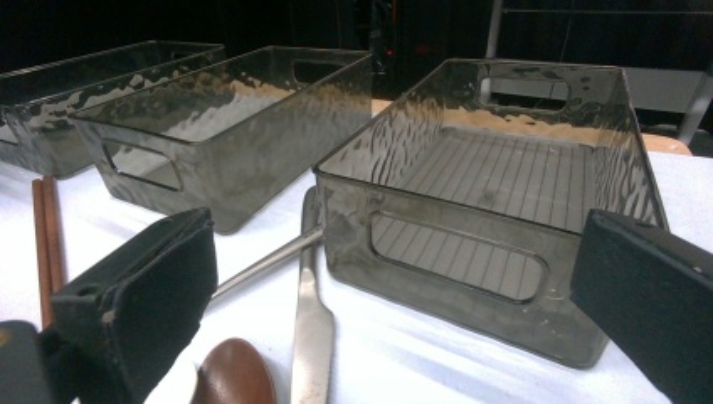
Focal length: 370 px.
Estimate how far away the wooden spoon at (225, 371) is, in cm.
16.6
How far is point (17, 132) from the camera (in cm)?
33.9
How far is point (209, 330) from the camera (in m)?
0.20
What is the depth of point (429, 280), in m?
0.19
